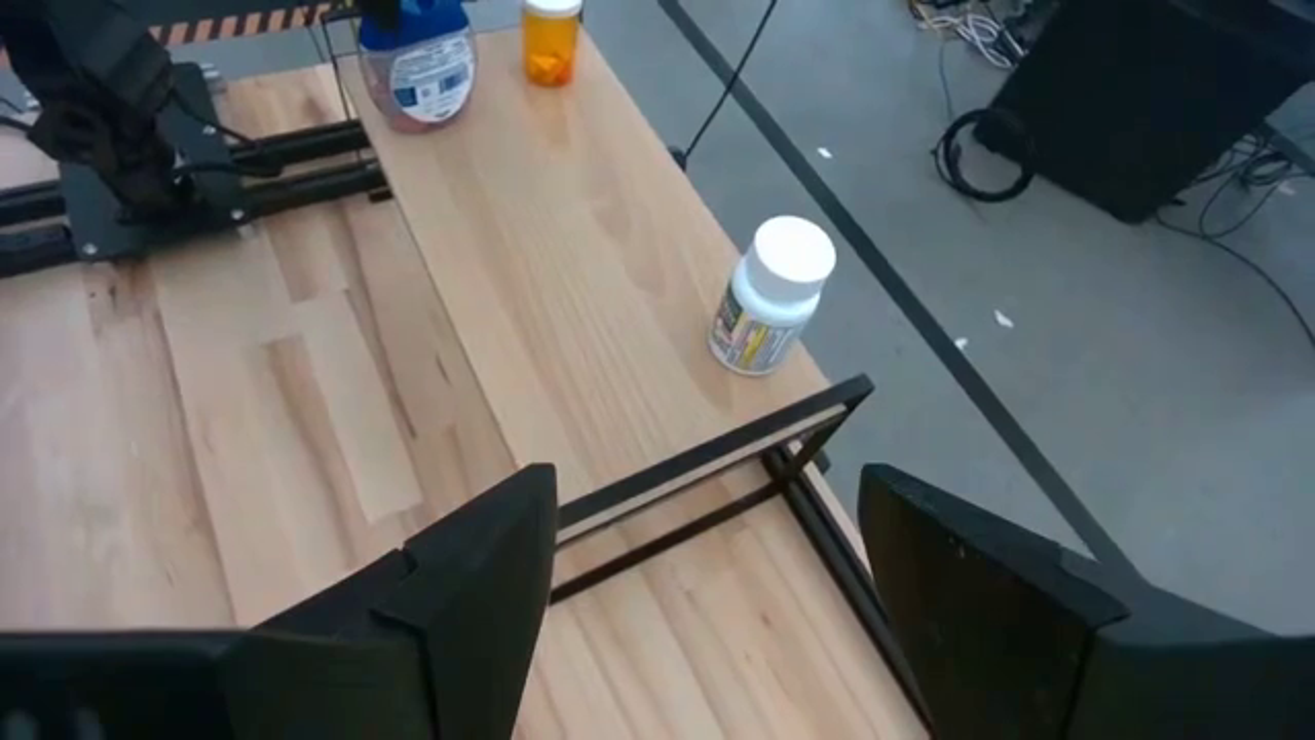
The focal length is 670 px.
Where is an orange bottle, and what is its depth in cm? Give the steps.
Position in the image: (559, 33)
Opposite edges: (524, 43), (576, 43)
Apparent size = 576 − 524 = 52 px
Actual size ≈ 3.8 cm
Distance from the camera = focal length × actual size ÷ apparent size = 670 × 3.8 ÷ 52 = 49.0 cm
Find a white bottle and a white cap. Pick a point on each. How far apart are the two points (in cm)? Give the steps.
White bottle: pixel (773, 290), depth ≈ 34.9 cm
White cap: pixel (792, 253), depth ≈ 34.5 cm
Offset across the image ≈ 2.1 cm
Depth offset = 34.9 − 34.5 = 0.4 cm
Total distance = √(offset across the image² + depth offset²) = √(2.1² + 0.4²) = 2.1 cm
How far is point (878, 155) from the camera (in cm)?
208.6
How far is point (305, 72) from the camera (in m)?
0.689
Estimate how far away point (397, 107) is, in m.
0.452
